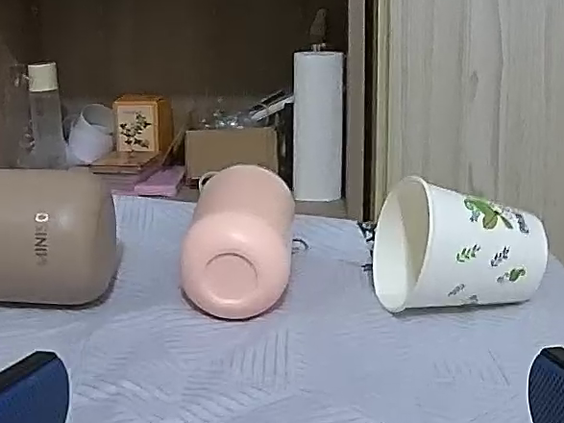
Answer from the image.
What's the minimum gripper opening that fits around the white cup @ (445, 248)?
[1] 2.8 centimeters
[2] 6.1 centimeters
[2] 6.1 centimeters
